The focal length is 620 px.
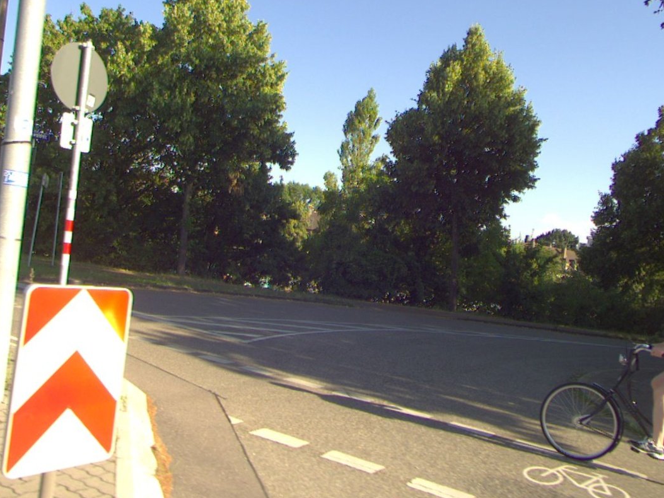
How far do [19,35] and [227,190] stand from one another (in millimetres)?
23586

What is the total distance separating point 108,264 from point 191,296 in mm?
8104

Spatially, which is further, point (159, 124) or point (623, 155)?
point (623, 155)

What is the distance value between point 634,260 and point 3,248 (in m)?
32.3

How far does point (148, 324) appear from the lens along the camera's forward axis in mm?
11007

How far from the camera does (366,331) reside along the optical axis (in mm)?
15213

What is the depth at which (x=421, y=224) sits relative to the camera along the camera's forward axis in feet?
91.5

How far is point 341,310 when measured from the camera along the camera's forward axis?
2089 cm

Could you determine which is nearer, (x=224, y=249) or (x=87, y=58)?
(x=87, y=58)

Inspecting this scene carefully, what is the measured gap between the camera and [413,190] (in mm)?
26103

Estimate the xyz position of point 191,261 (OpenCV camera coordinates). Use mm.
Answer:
(-6753, 573, 29580)

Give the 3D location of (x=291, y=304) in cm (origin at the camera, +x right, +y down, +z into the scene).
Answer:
(-136, 179, 2088)

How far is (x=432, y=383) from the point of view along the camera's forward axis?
9403 mm

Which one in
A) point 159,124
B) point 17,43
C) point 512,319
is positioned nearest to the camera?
point 17,43

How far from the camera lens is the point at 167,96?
20980mm

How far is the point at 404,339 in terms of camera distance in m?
14.9

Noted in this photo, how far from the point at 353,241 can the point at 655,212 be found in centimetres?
1465

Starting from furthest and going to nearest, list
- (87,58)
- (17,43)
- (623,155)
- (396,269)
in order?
(623,155) → (396,269) → (87,58) → (17,43)

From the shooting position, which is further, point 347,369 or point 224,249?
point 224,249

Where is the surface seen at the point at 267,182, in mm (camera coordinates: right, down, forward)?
(-3124, -3096, 30069)

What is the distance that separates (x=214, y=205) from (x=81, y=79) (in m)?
26.2

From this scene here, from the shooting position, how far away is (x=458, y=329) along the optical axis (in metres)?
19.8

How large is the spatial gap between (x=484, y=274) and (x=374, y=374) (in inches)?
1017
